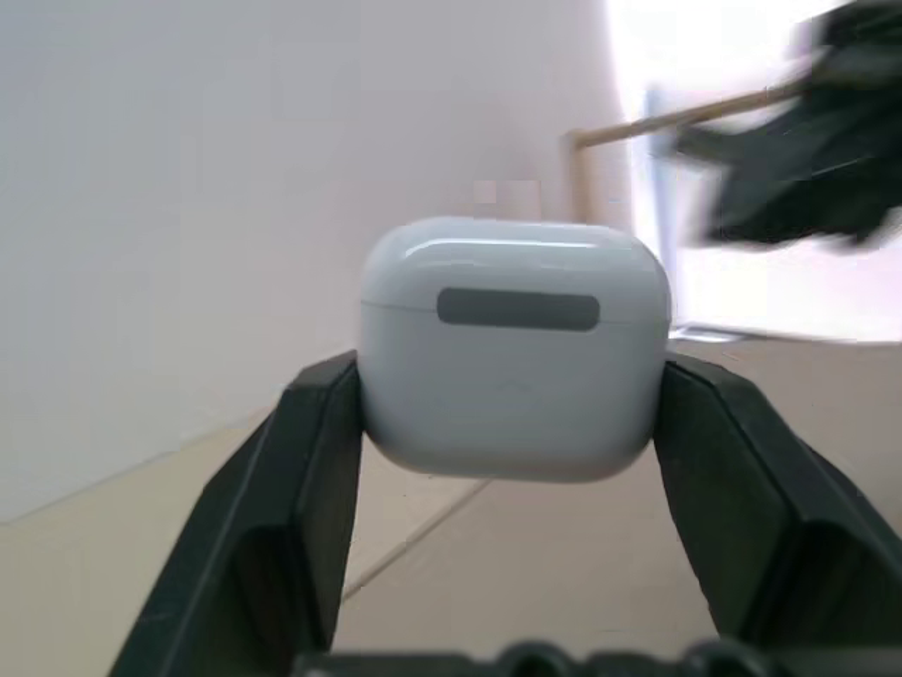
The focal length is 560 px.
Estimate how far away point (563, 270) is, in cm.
8.3
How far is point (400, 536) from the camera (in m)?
0.408
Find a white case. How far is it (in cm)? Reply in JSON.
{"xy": [515, 337], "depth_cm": 8.6}
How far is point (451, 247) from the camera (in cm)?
8.5
